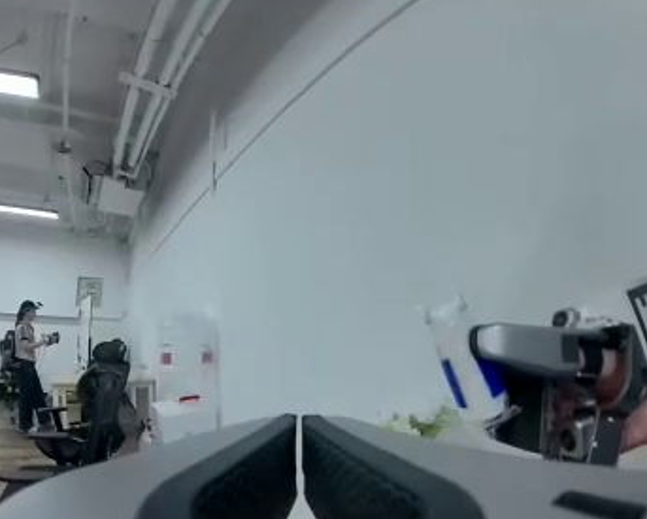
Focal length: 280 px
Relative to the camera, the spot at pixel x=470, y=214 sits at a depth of 1.9 feet.
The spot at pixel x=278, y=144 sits 3.9 feet from the camera.
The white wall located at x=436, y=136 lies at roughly 2.2 feet from the camera.
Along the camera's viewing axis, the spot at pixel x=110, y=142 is 9.0 feet out.
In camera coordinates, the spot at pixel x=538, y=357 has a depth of 0.5 feet.
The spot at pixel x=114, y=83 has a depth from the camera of 7.0 feet.
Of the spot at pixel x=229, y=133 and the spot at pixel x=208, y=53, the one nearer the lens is the spot at pixel x=229, y=133.
